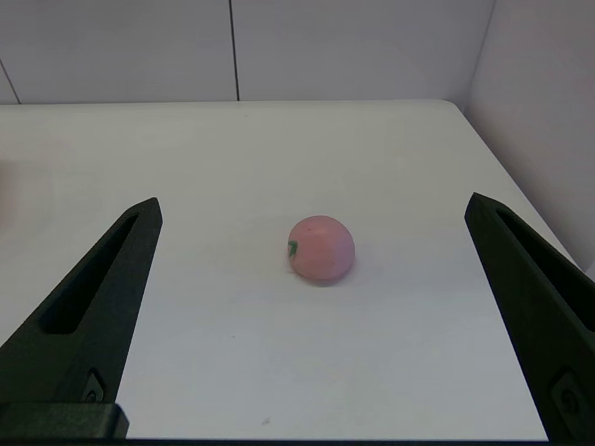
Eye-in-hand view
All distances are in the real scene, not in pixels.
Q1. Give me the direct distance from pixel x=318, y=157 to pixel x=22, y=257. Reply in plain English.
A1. In the real scene, pixel x=318, y=157 and pixel x=22, y=257 are separated by 16.3 inches, point to point.

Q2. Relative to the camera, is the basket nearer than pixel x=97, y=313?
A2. I can't see the basket here.

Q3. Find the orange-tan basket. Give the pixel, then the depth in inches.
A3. I can't tell, because I don't see any orange-tan basket.

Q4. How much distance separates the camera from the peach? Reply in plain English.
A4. Along the camera's viewing axis, the peach is 15.6 inches out.

